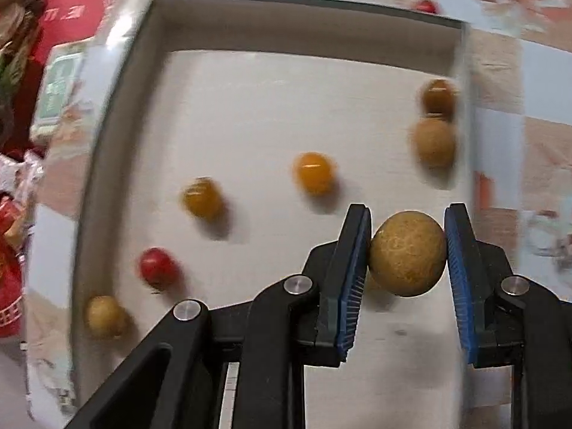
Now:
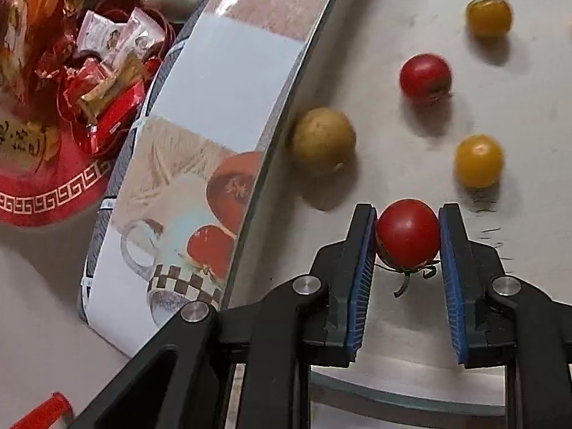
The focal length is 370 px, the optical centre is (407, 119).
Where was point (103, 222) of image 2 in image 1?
[25, 358]
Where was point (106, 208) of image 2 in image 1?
[23, 349]
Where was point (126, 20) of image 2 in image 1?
[23, 160]
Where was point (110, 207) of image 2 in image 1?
[25, 348]
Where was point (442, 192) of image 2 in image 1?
hidden
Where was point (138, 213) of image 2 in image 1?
[39, 354]
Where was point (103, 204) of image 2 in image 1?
[21, 346]
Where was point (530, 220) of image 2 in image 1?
hidden
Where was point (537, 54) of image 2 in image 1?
[259, 219]
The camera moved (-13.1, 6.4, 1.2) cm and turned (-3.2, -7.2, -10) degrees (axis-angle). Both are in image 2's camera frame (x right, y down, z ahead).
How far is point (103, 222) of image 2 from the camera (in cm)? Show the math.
Same point in image 1: (25, 358)
Lens distortion: too large to triangulate
Depth ≈ 13.6 cm
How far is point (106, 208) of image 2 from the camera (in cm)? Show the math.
Same point in image 1: (23, 349)
Lens distortion: too large to triangulate
Depth ≈ 13.9 cm
